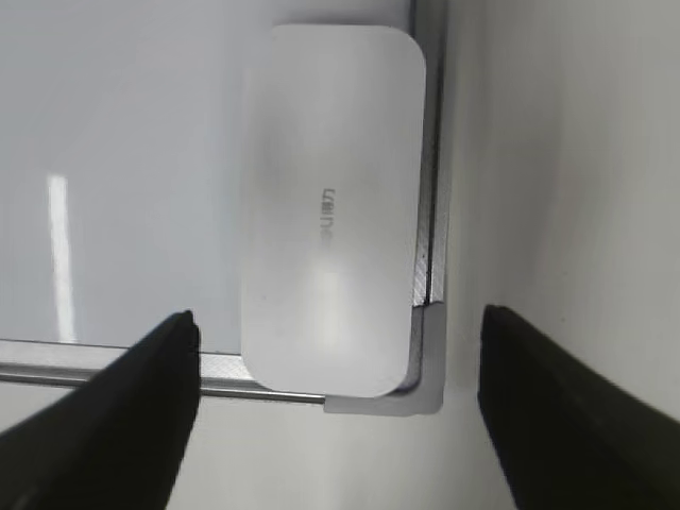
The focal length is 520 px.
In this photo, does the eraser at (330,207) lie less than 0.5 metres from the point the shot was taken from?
yes
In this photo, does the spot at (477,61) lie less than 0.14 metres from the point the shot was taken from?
no
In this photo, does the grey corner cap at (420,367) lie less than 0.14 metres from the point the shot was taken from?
no
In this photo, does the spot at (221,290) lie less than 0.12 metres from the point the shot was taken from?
no
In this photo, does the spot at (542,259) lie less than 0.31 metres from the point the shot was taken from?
yes
